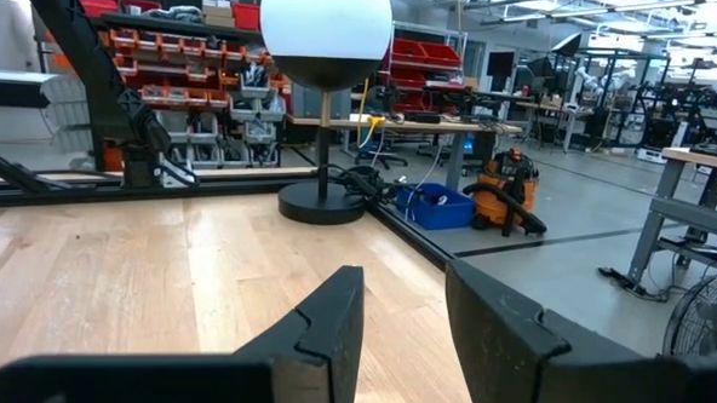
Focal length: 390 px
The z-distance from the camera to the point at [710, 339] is 137.1cm.
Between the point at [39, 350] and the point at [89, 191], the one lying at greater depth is the point at [89, 191].
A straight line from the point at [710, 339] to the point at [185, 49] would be 275.0cm long.
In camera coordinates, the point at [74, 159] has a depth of 284.0cm.
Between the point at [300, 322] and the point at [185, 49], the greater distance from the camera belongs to the point at [185, 49].
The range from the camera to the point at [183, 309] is 39.5cm.
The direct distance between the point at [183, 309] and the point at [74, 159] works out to 309.7cm.
